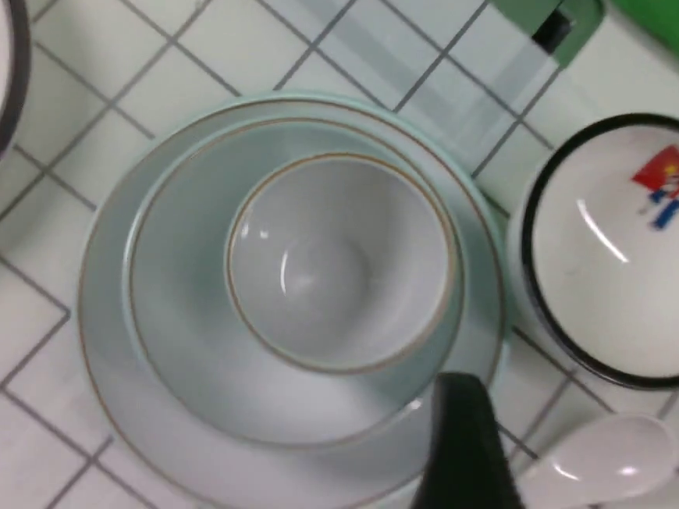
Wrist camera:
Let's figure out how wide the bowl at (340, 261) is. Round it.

From the image, the width of the bowl at (340, 261) is estimated at 7 cm.

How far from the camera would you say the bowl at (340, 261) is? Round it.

The camera's distance to the bowl at (340, 261) comes out to 30 cm.

